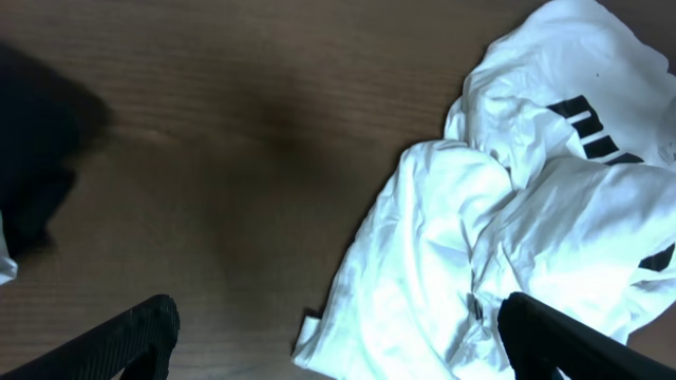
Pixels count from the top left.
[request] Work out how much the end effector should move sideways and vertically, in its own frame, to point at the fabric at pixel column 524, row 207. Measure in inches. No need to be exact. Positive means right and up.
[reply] 6, -3
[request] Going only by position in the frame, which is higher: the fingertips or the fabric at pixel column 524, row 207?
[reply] the fabric at pixel column 524, row 207
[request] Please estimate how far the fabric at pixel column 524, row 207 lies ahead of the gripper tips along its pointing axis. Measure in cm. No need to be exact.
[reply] 18
